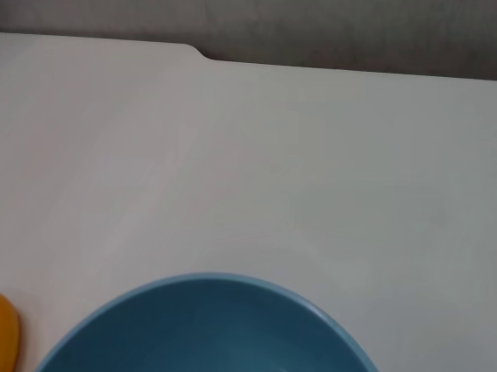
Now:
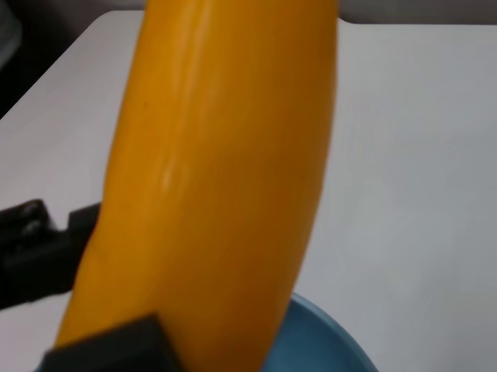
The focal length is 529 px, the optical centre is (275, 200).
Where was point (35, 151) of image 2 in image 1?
out of view
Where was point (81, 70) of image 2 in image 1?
out of view
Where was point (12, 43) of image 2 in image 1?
out of view
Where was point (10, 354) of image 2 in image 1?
out of view
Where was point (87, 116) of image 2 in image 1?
out of view
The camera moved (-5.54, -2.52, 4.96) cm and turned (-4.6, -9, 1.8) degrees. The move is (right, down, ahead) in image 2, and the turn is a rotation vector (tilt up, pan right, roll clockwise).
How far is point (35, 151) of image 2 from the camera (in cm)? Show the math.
Same point in image 1: out of view, so can't triangulate
Estimated depth ≈ 48.5 cm
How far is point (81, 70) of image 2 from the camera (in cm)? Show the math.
Same point in image 1: out of view, so can't triangulate
Estimated depth ≈ 55.2 cm
